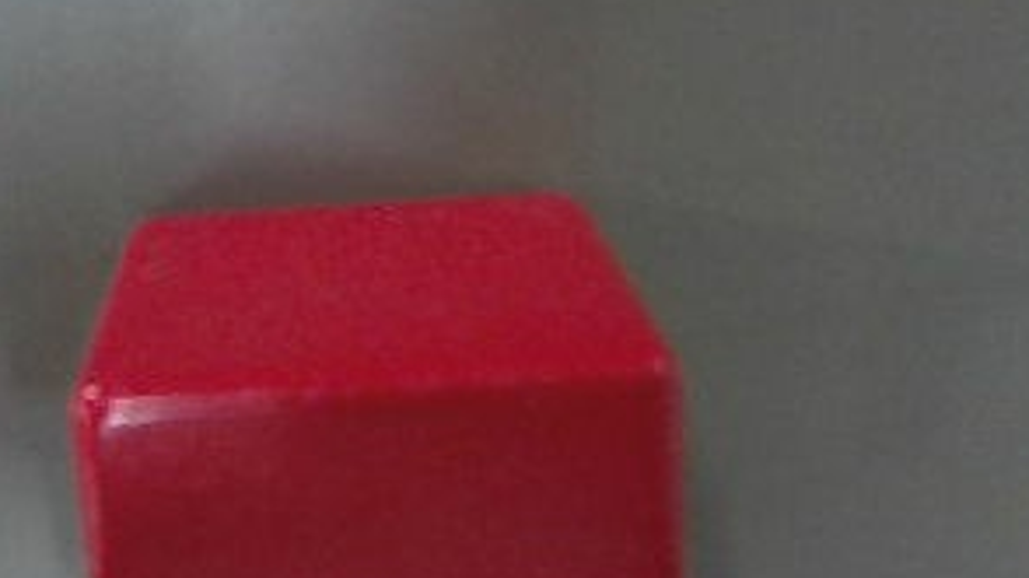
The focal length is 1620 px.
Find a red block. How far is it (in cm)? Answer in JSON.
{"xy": [379, 429], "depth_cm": 13.1}
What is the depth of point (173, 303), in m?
0.15
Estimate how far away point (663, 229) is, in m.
0.18
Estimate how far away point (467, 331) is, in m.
0.14
